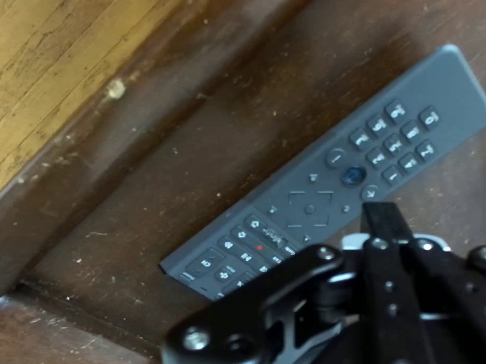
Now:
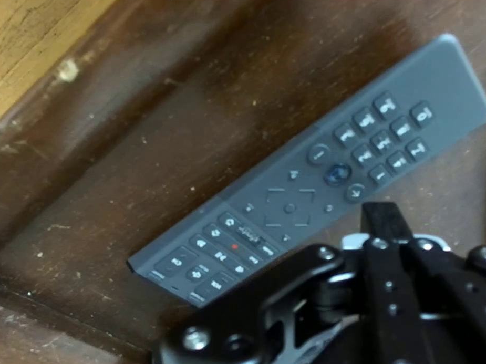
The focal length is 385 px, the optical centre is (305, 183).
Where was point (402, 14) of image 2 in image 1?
[407, 29]
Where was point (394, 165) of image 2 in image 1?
[405, 166]
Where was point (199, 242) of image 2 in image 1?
[227, 244]
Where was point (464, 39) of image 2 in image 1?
[465, 49]
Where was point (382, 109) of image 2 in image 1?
[393, 114]
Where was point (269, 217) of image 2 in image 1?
[291, 219]
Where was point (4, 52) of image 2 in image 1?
[22, 75]
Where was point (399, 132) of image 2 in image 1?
[409, 135]
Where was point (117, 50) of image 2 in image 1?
[159, 70]
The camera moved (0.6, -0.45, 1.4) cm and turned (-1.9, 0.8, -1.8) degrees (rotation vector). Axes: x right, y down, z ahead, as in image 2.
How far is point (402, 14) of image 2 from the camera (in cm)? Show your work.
In image 1: (407, 29)
Lens distortion: small
Without the rotation = (407, 29) rotated by (1.9, -0.8, 1.8) degrees = (408, 18)
Disparity in x = 408 - 402 = 6 px, too small to triangulate
Depth by eye ≈ 15.4 cm
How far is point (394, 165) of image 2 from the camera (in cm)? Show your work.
In image 1: (405, 166)
Lens distortion: small
Without the rotation = (405, 166) rotated by (1.9, -0.8, 1.8) degrees = (400, 156)
Disparity in y = 156 - 165 = -9 px, too small to triangulate
Depth by eye ≈ 16.3 cm
